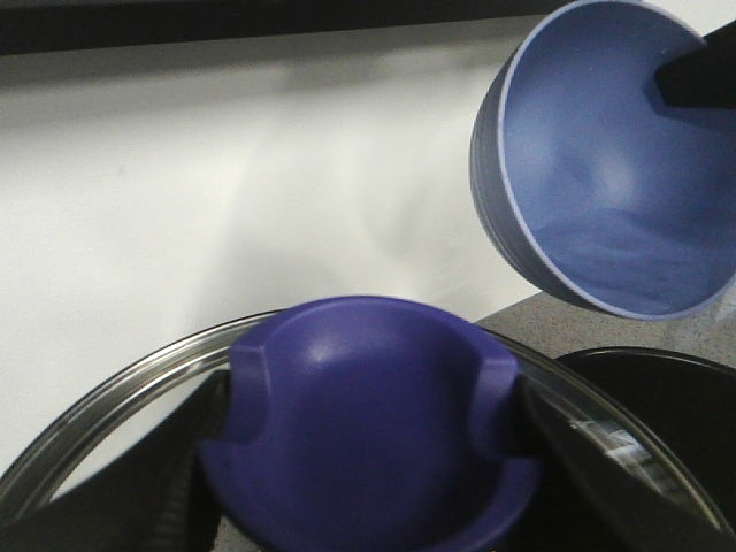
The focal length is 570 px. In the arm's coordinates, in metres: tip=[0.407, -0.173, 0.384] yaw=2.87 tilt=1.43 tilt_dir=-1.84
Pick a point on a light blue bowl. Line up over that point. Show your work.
Light blue bowl: at (604, 186)
Where the gripper would land: (366, 414)
Offset right in the image ≈ 0.124 m
Offset up in the image ≈ 0.188 m
Image right, in the arm's axes = (cos(yaw), sin(yaw)) = (cos(2.87), sin(2.87)) = (-0.963, 0.268)
Image up, in the arm's axes = (-sin(yaw), cos(yaw)) = (-0.268, -0.963)
Move = offset right · image right + offset up · image up = 0.124 · (-0.963, 0.268) + 0.188 · (-0.268, -0.963) = (-0.170, -0.148) m
New position = tip + move = (0.407, -0.173) + (-0.170, -0.148) = (0.237, -0.321) m
Length of the move = √((-0.170)² + (-0.148)²) = 0.225 m
Lined up already (within 0.02 m)? 0.225 ≥ 0.02, so no
